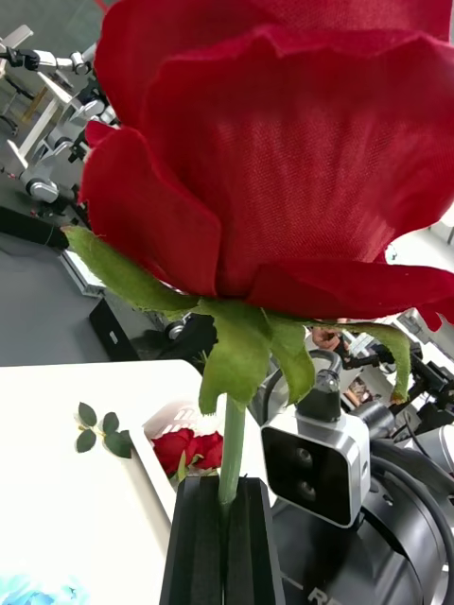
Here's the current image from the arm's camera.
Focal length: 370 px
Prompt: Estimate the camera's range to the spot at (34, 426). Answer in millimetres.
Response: 539 millimetres.

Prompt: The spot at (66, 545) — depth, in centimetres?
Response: 44.2 centimetres.

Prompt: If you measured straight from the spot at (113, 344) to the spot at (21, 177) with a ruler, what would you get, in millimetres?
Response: 1455 millimetres.

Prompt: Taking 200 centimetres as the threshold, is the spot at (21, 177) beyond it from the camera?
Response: Yes.

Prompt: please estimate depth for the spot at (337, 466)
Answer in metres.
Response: 0.145 metres.

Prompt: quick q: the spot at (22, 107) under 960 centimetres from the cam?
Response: Yes.

